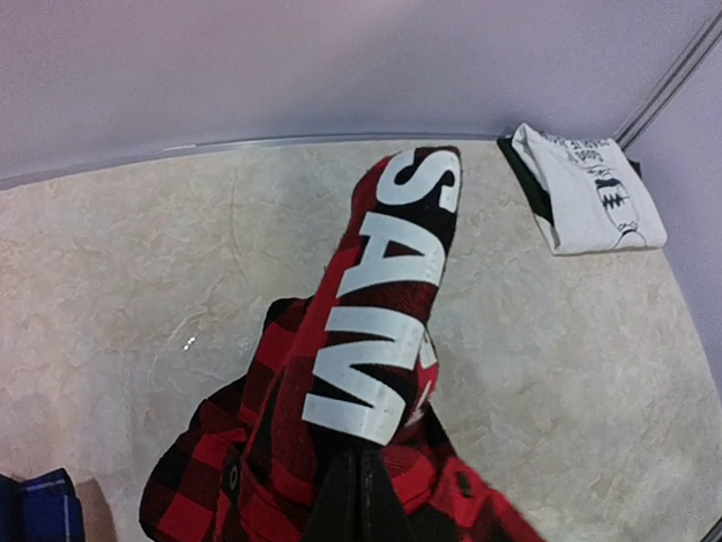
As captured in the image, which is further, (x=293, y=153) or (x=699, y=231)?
(x=699, y=231)

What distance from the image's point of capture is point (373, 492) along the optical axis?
72 mm

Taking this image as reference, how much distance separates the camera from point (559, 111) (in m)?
0.561

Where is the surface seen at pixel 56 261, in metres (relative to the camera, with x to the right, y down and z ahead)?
(-0.342, -0.009, 0.351)

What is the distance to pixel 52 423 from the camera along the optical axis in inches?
11.07

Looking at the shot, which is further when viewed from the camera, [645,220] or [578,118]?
[578,118]

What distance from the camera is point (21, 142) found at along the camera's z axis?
0.355 metres

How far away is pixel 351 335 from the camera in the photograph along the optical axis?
4.08 inches

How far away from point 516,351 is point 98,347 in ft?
1.456

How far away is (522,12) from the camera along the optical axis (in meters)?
0.381

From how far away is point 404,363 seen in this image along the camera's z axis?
0.329ft

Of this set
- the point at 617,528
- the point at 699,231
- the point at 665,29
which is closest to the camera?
the point at 617,528

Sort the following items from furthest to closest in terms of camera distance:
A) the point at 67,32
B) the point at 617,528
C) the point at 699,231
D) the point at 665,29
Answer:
the point at 699,231
the point at 665,29
the point at 617,528
the point at 67,32

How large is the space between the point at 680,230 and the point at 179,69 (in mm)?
832

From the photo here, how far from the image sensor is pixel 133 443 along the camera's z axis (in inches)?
11.65

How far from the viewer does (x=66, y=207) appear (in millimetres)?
381

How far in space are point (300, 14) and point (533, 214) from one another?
1.296 ft

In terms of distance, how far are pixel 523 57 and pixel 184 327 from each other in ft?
1.742

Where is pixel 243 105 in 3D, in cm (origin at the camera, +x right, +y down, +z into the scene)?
(-14.4, -20.2, 43.9)

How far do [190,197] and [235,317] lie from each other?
15.9 centimetres

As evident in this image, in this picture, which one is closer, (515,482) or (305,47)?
(515,482)

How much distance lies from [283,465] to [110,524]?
0.315 m

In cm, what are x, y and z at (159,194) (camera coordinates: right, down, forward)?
(-23.5, -8.9, 41.5)
